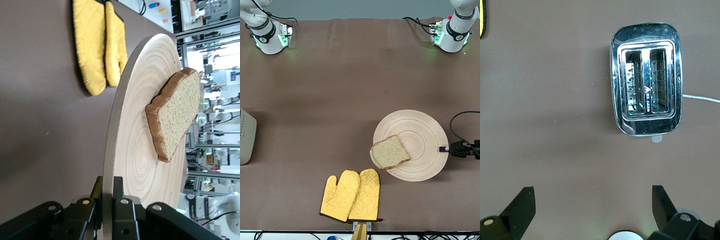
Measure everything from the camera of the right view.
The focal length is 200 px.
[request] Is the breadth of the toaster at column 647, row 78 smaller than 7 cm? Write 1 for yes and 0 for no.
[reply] 0
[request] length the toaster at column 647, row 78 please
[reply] Roughly 24.5 cm.
